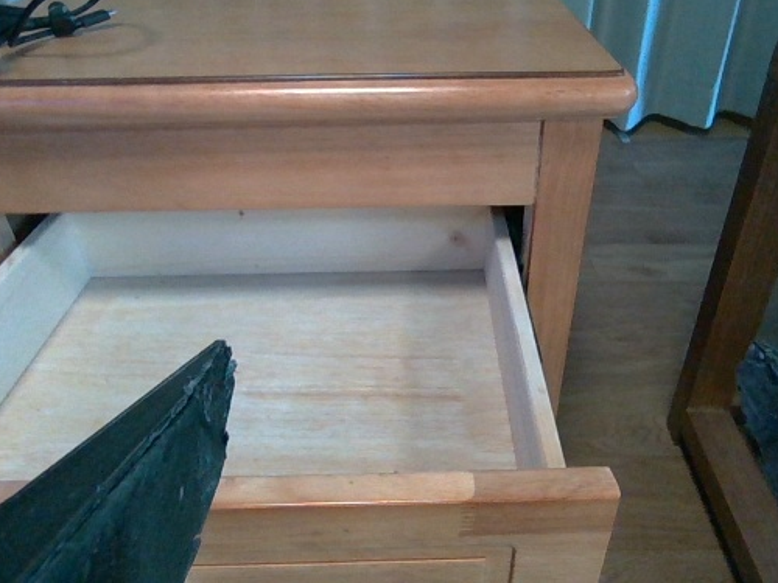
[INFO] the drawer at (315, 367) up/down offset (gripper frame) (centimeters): down: 24.1
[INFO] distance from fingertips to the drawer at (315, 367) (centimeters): 35.7
